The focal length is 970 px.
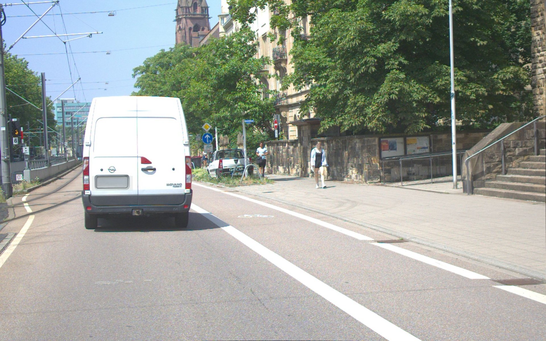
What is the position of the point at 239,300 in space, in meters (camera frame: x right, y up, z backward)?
(-0.32, -1.33, -9.79)

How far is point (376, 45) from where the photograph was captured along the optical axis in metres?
33.0

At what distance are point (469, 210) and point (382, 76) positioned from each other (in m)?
14.2

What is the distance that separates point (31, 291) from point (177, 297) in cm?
163

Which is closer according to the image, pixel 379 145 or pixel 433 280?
pixel 433 280

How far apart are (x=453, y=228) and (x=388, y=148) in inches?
701

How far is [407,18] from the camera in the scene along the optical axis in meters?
32.3

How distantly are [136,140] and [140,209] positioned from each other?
4.00 feet

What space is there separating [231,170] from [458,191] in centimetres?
1890

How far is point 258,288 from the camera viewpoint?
1063 centimetres

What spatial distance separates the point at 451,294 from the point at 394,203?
1265 cm

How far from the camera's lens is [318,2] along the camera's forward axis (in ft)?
126

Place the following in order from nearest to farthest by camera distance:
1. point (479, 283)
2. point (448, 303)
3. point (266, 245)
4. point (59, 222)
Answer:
point (448, 303), point (479, 283), point (266, 245), point (59, 222)

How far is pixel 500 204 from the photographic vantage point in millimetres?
20873

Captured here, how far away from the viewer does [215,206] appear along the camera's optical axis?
23781 millimetres

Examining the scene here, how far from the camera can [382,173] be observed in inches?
1349

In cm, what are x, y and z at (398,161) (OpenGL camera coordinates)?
(451, 21, -3444)

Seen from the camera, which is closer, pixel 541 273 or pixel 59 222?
pixel 541 273

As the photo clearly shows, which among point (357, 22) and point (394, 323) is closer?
point (394, 323)

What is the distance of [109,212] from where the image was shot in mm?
17835

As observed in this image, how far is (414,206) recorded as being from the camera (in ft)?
70.2

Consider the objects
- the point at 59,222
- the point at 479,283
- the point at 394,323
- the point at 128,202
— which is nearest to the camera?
the point at 394,323

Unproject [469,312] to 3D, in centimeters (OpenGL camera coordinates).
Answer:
(181, -132, -888)
